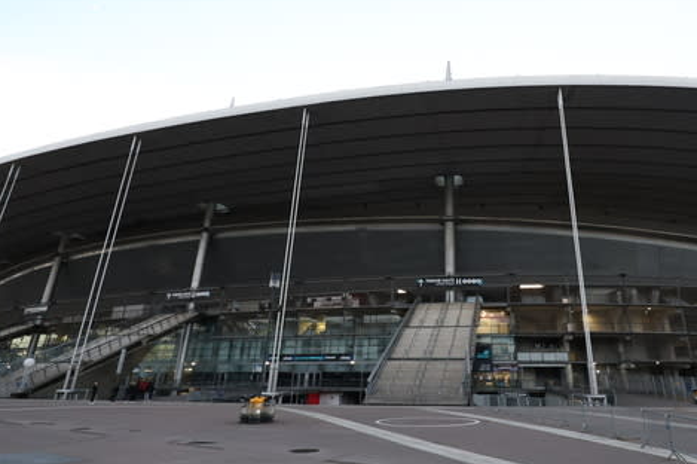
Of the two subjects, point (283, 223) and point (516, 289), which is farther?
point (283, 223)

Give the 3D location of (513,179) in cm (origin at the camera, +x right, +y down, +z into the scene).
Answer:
(1495, -477, 4436)

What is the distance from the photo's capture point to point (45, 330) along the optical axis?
5957 centimetres

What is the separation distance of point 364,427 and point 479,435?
137 inches

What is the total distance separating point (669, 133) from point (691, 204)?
14500 millimetres

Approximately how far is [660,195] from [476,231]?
1773cm

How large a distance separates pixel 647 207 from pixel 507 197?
14233 mm

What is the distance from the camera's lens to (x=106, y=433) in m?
13.4

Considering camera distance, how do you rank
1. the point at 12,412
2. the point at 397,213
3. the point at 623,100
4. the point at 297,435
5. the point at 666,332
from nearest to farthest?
the point at 297,435
the point at 12,412
the point at 623,100
the point at 666,332
the point at 397,213

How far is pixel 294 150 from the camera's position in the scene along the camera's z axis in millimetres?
43216

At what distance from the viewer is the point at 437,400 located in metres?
26.6

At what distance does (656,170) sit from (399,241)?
24.3m

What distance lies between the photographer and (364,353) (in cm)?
4225

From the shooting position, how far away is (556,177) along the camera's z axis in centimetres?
4298

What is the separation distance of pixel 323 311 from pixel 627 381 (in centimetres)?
2439

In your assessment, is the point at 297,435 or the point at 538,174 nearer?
the point at 297,435

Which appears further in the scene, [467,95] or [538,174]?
[538,174]

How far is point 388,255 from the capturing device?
50.3 meters

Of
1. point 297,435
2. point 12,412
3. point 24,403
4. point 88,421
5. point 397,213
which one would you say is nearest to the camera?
point 297,435

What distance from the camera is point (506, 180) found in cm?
4491

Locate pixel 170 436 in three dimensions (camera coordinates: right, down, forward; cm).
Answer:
(-383, 451, 1301)

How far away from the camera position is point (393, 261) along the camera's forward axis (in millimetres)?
50024

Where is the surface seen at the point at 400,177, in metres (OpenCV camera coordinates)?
(4.88, -4.96, 45.82)
